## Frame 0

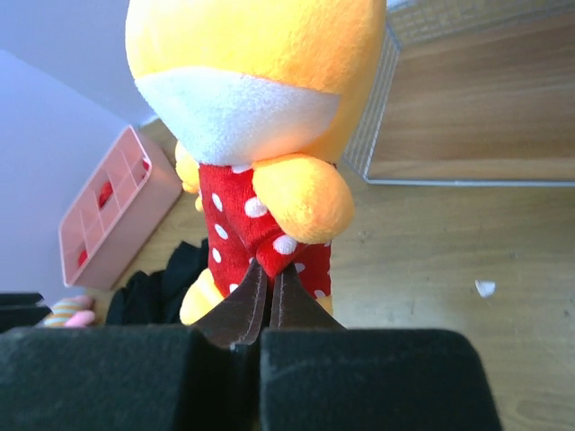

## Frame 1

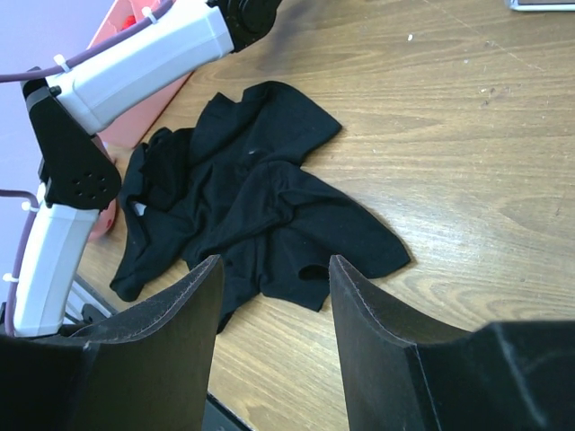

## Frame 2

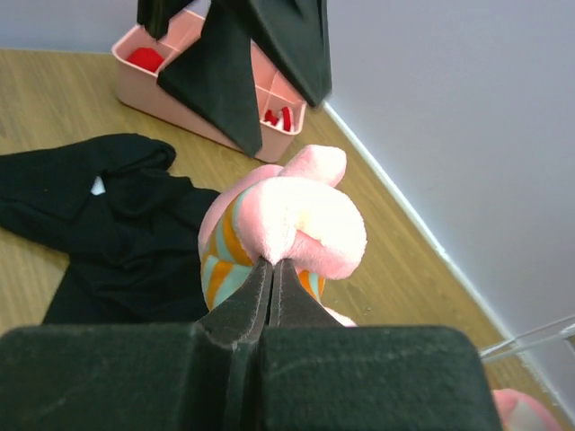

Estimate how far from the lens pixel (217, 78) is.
8.7 in
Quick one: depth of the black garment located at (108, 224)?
15.4 in
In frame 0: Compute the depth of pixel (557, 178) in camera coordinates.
12.3 in
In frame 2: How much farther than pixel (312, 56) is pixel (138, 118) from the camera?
16.4 in
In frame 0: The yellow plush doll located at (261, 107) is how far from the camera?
3.8 in
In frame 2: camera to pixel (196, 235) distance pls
18.6 in
